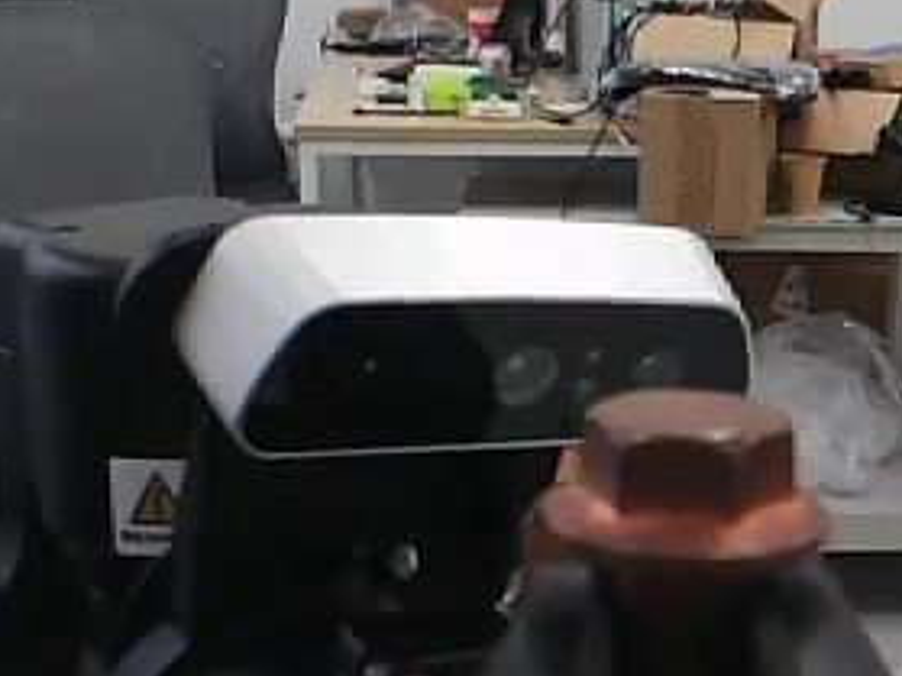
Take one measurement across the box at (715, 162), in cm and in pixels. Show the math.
Physical size ≈ 17.6 cm
Endpoints: (641, 159), (771, 165)
Size in pixels = √((771 − 641)² + (165 − 159)²) = 130 px
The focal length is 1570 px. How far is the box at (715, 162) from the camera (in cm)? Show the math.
Distance from the camera = focal length × physical size / size in pixels = 1570 × 17.6 / 130 = 212.6 cm
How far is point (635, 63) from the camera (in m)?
2.31
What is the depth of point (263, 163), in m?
2.91
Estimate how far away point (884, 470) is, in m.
2.46
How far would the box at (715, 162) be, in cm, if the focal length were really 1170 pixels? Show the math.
Distance from the camera = focal length × physical size / size in pixels = 1170 × 17.6 / 130 = 158.4 cm
